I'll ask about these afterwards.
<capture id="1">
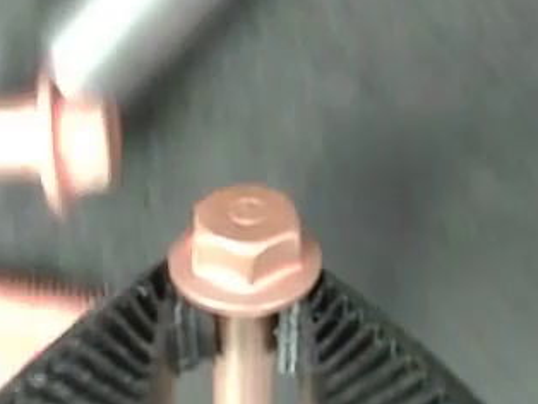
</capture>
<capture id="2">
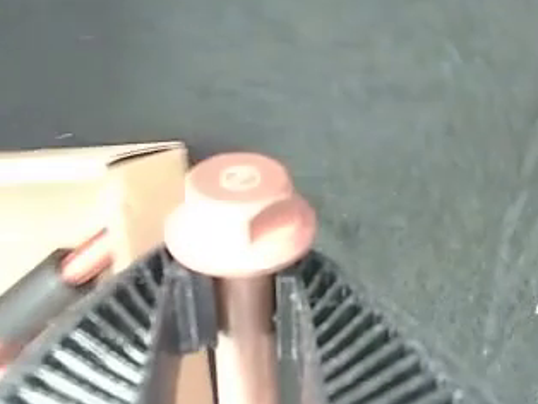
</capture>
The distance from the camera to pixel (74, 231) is 30 cm.
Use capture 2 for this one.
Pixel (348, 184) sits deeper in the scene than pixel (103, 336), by 13 cm.
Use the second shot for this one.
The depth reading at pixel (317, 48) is 24 cm.
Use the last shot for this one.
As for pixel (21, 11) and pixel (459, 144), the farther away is pixel (21, 11).
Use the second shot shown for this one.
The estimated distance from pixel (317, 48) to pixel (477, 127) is 6 cm.
